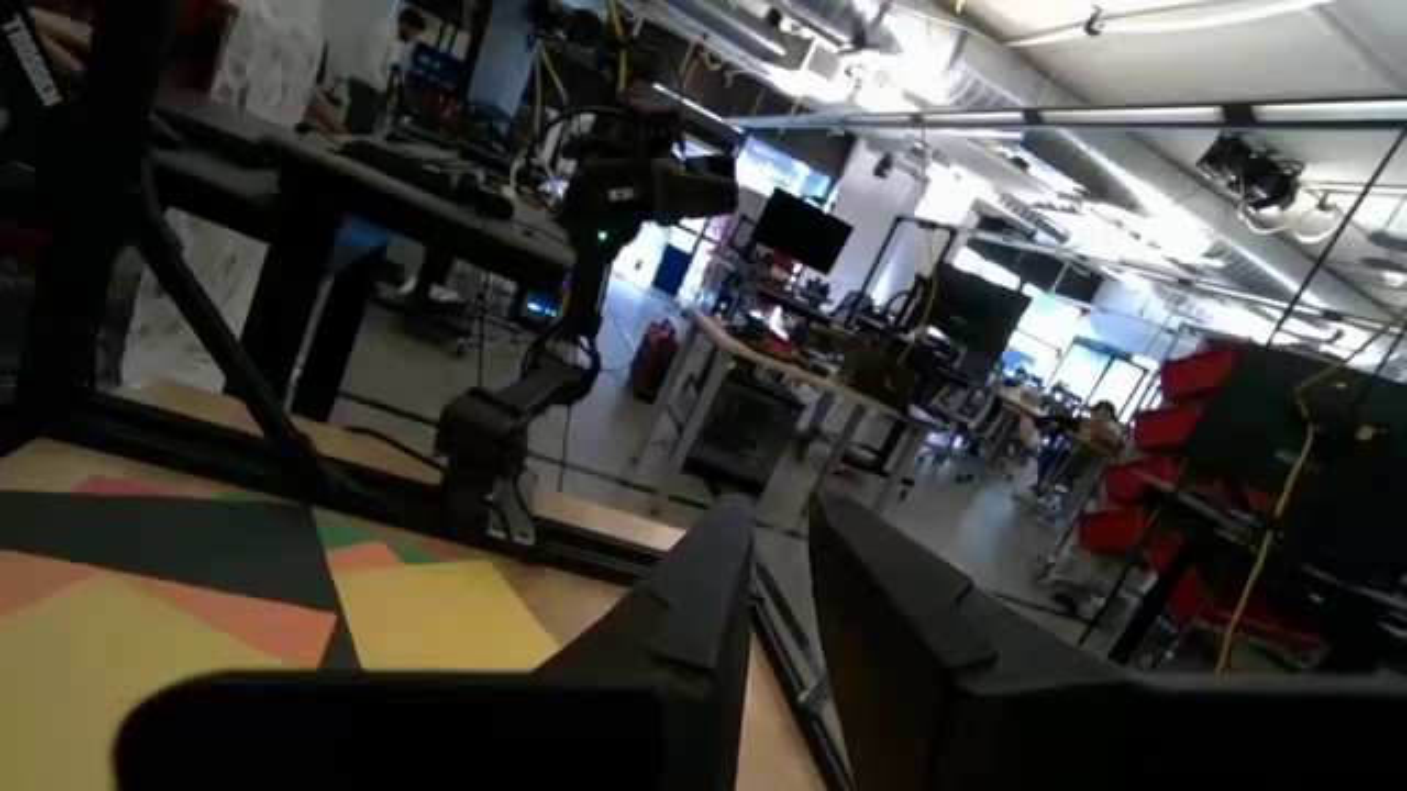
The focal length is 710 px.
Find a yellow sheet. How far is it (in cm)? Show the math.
Location: (436, 616)
Endpoints: (348, 615), (533, 615)
Span in the image = 533 - 348 = 185 px
Physical span ≈ 16.6 cm
Distance = focal length · physical span / span in the image = 710 · 16.6 / 185 = 63.7 cm
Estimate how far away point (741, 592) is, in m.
0.075
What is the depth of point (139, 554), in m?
0.543
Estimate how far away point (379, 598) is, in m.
0.616
